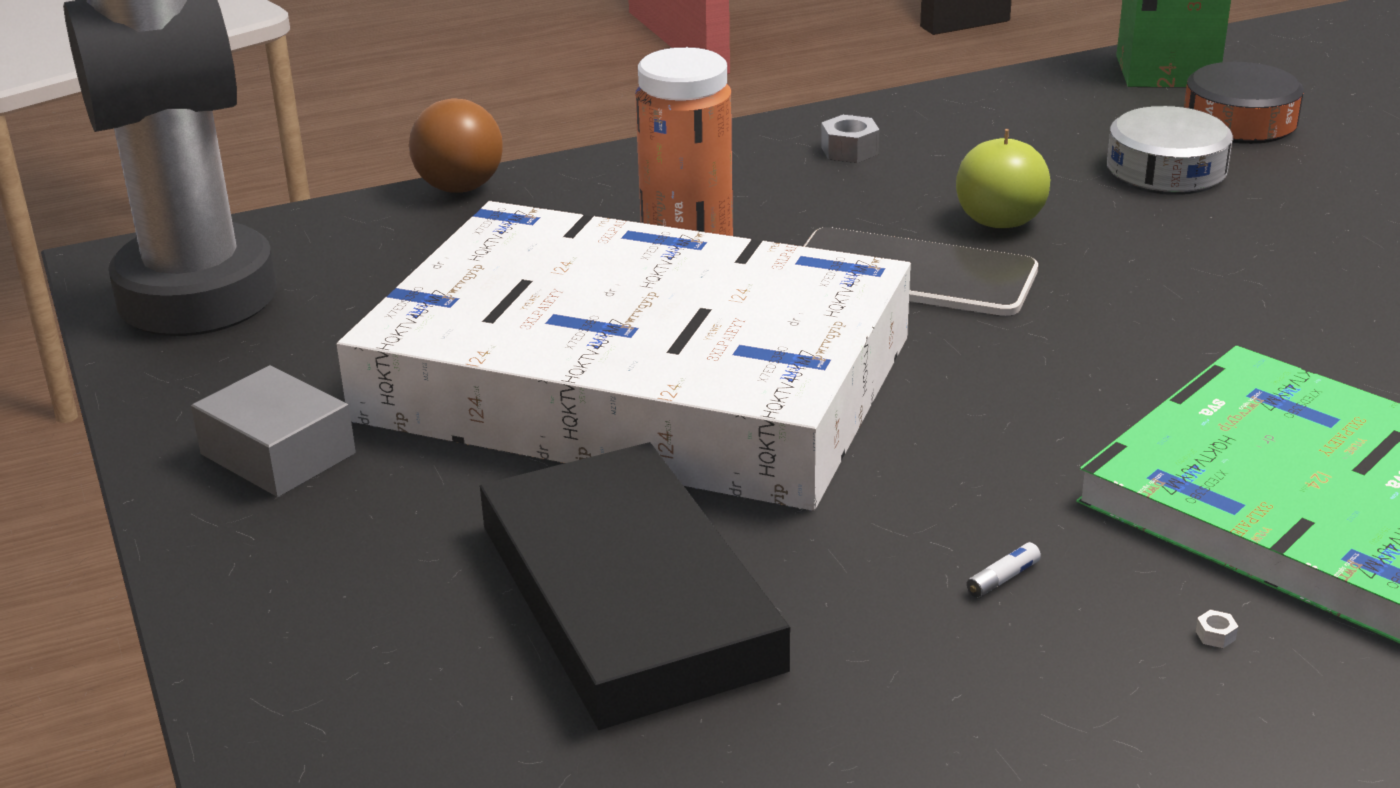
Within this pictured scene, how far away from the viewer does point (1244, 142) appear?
1316mm

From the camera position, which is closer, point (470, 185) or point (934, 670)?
point (934, 670)

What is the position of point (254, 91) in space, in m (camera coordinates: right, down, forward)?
(-0.836, -0.568, 3.311)

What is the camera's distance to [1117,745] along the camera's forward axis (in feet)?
2.537

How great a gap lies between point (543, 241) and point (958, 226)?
30.1 cm

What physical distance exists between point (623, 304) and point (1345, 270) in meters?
0.481

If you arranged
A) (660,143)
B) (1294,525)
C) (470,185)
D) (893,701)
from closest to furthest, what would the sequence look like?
(893,701) < (1294,525) < (660,143) < (470,185)

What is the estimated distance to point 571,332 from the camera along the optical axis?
3.244ft

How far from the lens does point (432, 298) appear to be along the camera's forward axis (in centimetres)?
102.7

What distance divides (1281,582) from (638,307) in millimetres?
380

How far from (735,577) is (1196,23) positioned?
76.4cm

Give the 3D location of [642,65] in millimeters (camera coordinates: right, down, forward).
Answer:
(-37, -209, 1122)

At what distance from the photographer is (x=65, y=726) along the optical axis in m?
1.823

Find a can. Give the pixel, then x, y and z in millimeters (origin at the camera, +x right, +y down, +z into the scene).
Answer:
(1247, 99), at (403, -217, 1300)

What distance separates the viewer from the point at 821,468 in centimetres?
92.6

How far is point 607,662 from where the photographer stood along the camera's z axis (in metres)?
0.785

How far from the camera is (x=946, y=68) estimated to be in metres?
3.334

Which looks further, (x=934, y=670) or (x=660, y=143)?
(x=660, y=143)
